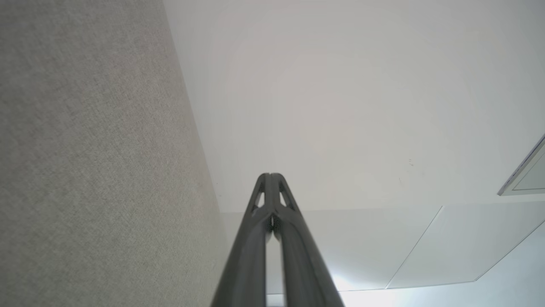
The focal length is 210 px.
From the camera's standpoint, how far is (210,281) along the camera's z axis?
38.7cm
